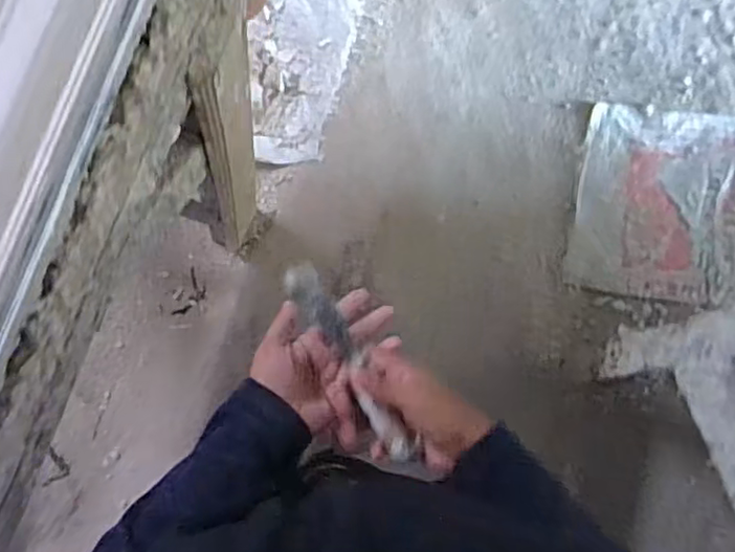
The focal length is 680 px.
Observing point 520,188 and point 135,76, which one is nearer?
point 135,76

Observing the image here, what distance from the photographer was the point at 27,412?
22.79 inches

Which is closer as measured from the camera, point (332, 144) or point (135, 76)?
point (135, 76)

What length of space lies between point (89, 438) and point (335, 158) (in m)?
0.790

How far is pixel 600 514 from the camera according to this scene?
1.451 meters

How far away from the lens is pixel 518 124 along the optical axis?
1593 millimetres

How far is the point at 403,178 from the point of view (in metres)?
1.508

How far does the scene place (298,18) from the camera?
5.113 ft

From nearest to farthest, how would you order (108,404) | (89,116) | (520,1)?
(89,116) < (108,404) < (520,1)

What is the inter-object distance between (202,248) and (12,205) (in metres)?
0.866

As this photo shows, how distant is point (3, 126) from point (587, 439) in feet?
4.250

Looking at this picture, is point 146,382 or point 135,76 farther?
point 146,382

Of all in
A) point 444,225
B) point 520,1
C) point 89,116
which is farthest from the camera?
point 520,1

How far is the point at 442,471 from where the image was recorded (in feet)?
1.708

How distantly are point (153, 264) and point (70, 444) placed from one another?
409 mm

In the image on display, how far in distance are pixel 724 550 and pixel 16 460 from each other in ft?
4.329

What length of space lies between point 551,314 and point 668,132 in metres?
0.515

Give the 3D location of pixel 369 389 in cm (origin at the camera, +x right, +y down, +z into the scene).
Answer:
(0.1, 8.7, 51.5)

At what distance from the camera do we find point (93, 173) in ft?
1.992

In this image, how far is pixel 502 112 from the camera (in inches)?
62.80

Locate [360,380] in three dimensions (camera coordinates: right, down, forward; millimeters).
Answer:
(-6, 80, 517)

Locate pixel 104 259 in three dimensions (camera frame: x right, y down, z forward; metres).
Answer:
(-0.255, -0.016, 0.641)

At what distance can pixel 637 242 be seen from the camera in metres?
1.560
